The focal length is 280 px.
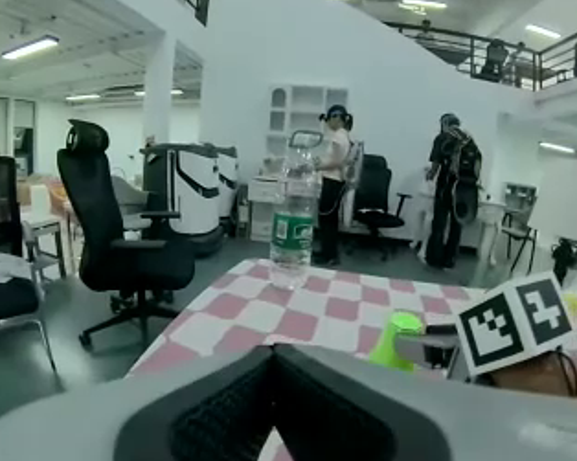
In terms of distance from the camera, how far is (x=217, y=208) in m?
2.784

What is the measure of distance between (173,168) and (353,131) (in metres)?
2.158

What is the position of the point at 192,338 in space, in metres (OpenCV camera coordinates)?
(-0.147, 0.170, 0.405)

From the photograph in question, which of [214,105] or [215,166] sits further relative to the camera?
[214,105]

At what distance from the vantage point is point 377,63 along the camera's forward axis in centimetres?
303.3

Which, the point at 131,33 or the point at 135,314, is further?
the point at 131,33

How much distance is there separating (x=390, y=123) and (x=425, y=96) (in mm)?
600

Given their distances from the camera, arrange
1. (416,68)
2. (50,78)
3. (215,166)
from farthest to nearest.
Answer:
(50,78), (416,68), (215,166)

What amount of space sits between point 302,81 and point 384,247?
230.9 cm

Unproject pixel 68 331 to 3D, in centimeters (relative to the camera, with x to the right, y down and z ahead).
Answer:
(-127.7, 62.3, 133.5)

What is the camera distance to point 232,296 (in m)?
0.546

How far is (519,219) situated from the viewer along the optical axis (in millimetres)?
3107

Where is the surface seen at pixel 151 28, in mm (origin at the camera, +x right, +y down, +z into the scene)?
(-1465, -2176, 2361)

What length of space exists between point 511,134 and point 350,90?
15.100 ft

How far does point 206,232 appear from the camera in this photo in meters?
2.642

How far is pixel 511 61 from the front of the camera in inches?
161.68

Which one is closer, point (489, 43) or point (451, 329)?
point (451, 329)

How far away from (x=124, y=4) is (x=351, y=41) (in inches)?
102.24

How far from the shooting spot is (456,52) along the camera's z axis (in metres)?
4.137

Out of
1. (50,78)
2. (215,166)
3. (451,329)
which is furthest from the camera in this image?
(50,78)

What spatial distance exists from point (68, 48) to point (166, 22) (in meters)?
2.161

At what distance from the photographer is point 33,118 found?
427.1 cm

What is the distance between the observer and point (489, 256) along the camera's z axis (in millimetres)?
3197
